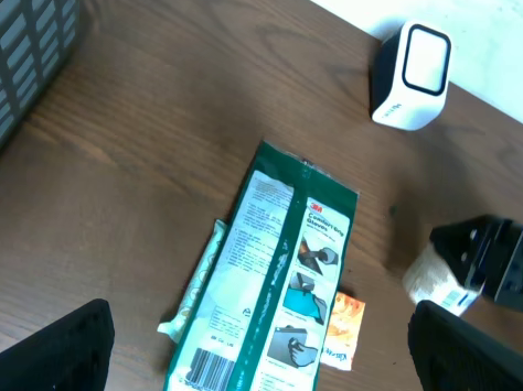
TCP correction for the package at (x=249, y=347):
Left by 1 cm, down by 20 cm.
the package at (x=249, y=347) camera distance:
33 cm.
